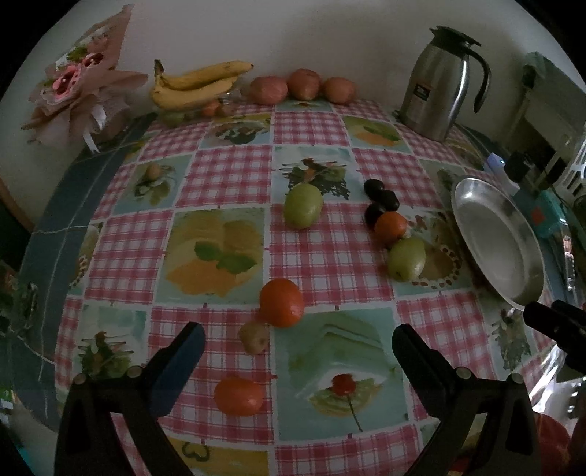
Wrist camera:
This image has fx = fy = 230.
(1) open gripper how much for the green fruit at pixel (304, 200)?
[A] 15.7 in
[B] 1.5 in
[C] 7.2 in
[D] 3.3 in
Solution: B
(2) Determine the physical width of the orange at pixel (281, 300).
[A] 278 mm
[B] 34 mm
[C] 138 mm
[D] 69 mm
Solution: B
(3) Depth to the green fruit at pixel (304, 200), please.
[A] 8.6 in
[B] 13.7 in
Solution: A
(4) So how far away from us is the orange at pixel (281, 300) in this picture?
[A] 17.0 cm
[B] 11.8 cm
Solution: A
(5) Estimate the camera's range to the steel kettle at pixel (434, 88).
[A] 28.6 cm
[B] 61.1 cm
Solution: A
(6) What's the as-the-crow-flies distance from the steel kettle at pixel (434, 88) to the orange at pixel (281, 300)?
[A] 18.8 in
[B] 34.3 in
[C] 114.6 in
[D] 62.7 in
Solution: A
